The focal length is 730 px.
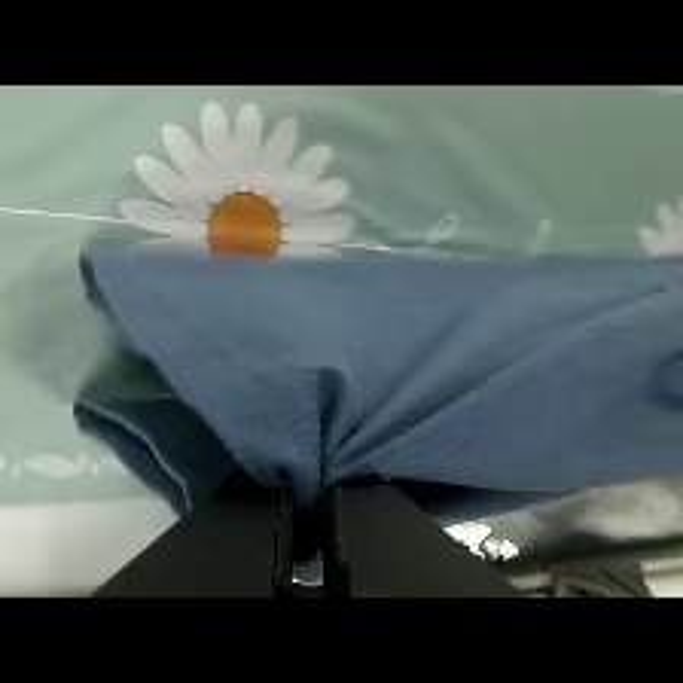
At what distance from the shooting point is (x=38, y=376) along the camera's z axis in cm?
32.5

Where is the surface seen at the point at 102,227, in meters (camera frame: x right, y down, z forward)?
(-0.096, -0.056, 0.324)

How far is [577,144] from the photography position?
0.42 m

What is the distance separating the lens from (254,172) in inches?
13.69

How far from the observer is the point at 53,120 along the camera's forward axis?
12.24 inches

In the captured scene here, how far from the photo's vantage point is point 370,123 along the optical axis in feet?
1.21

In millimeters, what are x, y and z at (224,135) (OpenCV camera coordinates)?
(-44, -101, 339)

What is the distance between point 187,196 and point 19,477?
14.9cm

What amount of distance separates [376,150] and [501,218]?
0.09 meters

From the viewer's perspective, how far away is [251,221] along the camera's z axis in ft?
1.15

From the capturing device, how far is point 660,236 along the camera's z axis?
0.46 meters

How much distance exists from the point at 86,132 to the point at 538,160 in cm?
24.4

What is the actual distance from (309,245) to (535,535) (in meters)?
0.24

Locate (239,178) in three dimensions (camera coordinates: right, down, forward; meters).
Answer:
(-0.037, -0.083, 0.345)

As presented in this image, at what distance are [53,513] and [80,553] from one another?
0.081 feet

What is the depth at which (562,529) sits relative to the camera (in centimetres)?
47.7

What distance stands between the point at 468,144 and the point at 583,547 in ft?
0.91

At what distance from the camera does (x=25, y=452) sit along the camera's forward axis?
0.33m
